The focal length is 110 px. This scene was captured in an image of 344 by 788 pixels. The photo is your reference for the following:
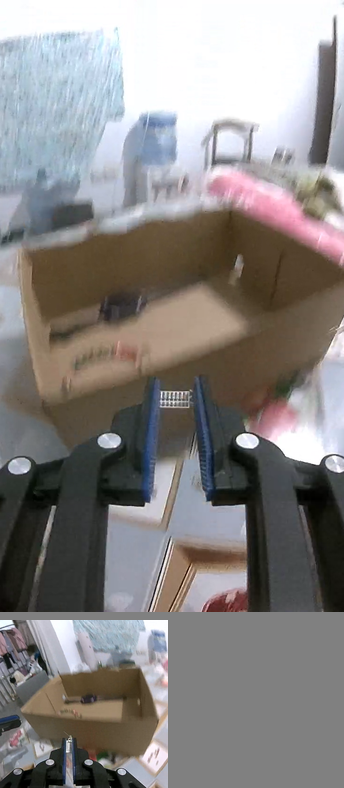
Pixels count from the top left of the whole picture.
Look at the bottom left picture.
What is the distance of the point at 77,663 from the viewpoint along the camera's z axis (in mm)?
1949

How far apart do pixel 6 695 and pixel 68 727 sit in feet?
8.237

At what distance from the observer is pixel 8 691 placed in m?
1.986

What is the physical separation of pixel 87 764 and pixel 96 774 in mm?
13

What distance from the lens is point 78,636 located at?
1675 millimetres

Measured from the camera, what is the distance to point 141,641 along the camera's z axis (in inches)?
52.71

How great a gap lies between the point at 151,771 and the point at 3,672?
2691 millimetres

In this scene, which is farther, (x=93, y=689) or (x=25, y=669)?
(x=25, y=669)

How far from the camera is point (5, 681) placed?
6.174 ft

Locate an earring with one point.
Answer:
(68, 745)

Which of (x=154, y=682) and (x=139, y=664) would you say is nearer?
(x=154, y=682)

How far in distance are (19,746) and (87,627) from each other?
2.028 metres

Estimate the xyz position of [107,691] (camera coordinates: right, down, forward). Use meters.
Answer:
(0.082, -0.045, 0.355)

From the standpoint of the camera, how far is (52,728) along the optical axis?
222 millimetres

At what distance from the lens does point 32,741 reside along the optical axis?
0.301m

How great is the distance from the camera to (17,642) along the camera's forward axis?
153.0cm

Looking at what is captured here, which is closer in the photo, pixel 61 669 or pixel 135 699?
pixel 135 699

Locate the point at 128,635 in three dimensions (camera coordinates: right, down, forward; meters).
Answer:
(0.778, -1.171, 1.388)
